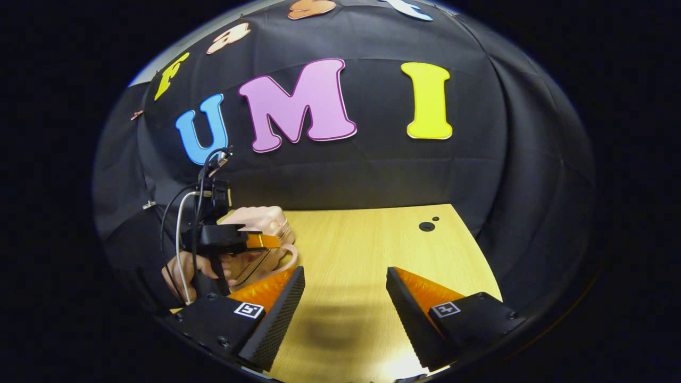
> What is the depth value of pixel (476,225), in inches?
It's 25.4 inches away.
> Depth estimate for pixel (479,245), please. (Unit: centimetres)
I'd say 64.1 centimetres.
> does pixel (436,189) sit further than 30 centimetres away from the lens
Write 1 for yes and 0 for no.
1
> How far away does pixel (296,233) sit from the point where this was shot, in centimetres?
About 61.0 centimetres from the camera.
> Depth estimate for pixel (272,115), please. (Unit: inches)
Its depth is about 18.1 inches.
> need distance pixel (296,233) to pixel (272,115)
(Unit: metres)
That's roughly 0.476 metres.
